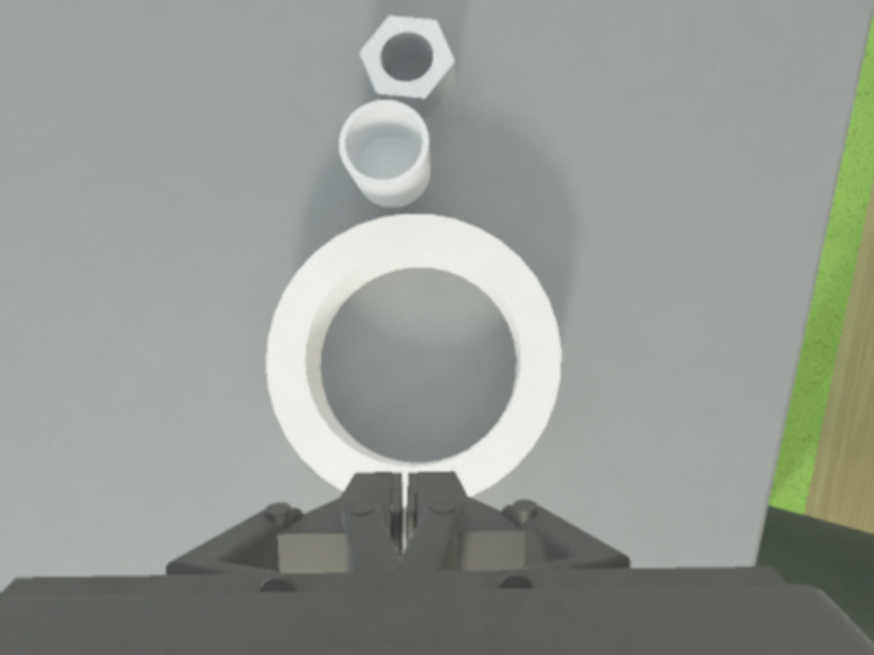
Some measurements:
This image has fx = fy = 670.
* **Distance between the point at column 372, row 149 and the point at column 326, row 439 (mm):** 115
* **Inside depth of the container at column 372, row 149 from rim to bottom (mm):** 23
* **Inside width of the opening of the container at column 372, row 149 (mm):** 28
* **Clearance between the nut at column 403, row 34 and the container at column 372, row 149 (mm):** 9
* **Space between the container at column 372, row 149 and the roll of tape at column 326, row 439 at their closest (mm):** 10
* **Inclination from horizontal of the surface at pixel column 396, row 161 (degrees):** 0
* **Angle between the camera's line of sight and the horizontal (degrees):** 81
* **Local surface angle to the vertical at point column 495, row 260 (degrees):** 90
